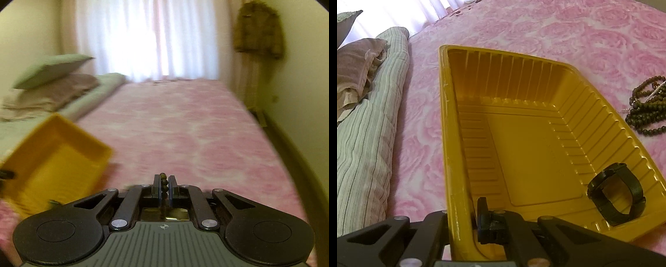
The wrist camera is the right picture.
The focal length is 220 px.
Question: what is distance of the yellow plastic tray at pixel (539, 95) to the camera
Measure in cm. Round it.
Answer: That's 33 cm.

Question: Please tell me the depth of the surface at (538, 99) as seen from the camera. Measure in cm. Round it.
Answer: Estimated at 33 cm.

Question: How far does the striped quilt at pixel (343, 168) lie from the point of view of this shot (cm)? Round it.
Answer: It's about 29 cm away.

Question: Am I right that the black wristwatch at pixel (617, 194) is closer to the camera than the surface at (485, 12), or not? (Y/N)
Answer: Y.

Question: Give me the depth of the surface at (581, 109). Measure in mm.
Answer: The camera is 289 mm from the surface at (581, 109).

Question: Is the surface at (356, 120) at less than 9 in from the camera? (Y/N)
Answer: N.

